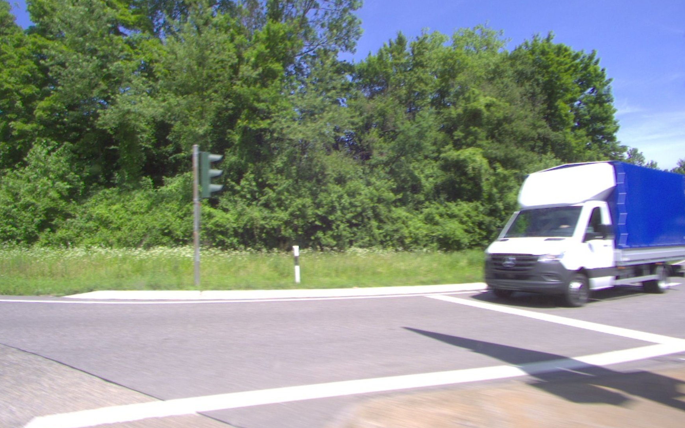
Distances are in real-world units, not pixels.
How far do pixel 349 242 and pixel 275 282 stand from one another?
39.8 ft

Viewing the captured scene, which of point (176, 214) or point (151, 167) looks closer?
point (176, 214)

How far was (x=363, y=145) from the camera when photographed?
28384 millimetres

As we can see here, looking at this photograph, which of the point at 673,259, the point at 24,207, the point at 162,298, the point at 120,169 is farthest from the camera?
the point at 120,169

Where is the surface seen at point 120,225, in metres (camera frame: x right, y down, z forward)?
(-11.10, 0.53, 19.19)

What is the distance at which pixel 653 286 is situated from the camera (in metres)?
10.5

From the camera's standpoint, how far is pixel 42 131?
2174 centimetres

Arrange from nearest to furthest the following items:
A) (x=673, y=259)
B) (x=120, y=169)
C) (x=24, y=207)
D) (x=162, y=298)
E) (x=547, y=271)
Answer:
(x=547, y=271) → (x=162, y=298) → (x=673, y=259) → (x=24, y=207) → (x=120, y=169)

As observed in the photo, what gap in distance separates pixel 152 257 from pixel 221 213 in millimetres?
6680

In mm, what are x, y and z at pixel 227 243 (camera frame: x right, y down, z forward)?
(-6004, 1455, 20082)

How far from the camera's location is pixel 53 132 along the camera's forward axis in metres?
21.1

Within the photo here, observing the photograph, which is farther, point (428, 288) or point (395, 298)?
point (428, 288)

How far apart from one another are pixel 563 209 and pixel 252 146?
17.5m

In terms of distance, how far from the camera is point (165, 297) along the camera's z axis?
8972 mm

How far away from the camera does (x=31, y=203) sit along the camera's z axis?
1798 centimetres

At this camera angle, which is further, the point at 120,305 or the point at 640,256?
the point at 640,256

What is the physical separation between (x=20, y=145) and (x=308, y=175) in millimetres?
17751

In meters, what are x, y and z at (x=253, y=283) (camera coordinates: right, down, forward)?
(-2.77, 2.07, 12.01)

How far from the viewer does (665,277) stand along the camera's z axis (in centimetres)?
1062

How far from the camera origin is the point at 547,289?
7.81 m

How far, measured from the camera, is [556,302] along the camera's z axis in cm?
904

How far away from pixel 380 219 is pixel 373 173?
3259mm

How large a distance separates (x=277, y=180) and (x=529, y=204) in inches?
624
